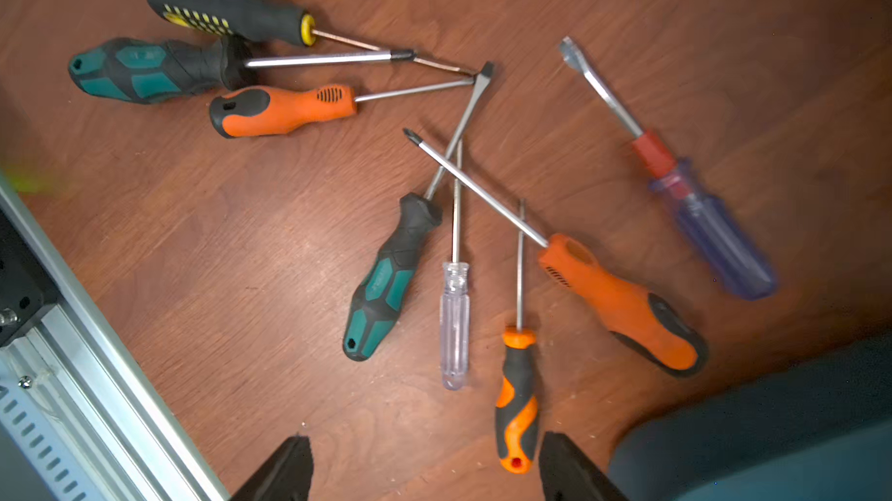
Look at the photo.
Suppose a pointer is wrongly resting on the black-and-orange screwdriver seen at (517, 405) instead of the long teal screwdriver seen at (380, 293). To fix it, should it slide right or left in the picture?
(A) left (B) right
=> (A) left
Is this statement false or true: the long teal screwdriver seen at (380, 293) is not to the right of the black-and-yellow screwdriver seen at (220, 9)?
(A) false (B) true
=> (A) false
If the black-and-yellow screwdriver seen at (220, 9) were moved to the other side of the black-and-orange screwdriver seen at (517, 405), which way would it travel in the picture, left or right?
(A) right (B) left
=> (A) right
